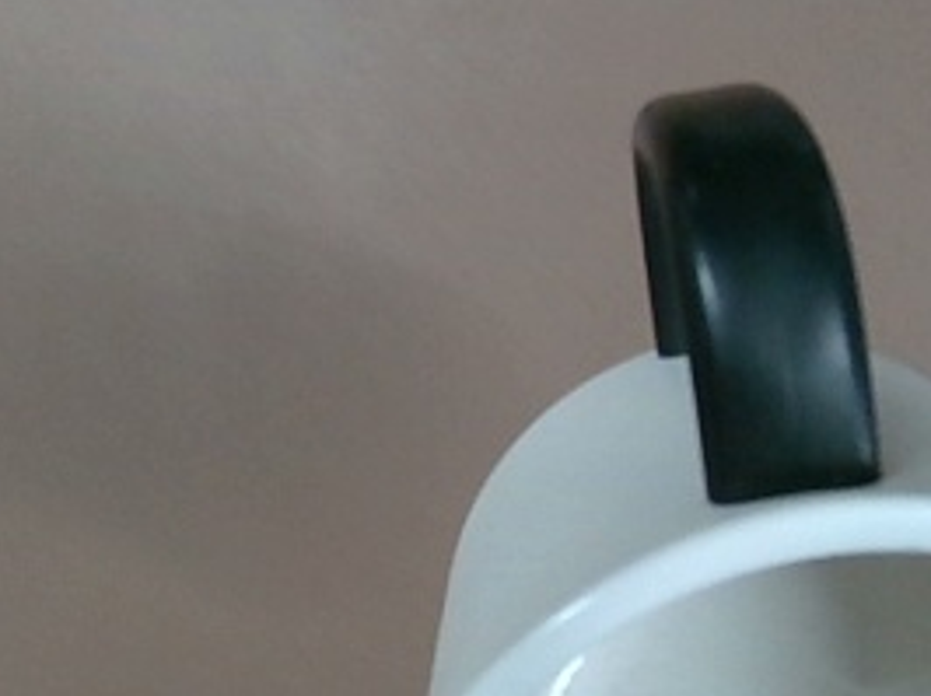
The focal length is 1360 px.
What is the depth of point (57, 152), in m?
0.46
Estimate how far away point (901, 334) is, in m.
0.42
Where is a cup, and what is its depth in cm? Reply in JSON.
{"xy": [789, 641], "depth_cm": 20.5}
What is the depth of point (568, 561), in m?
0.13
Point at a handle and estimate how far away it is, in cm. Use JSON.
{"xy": [750, 271], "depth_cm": 12.5}
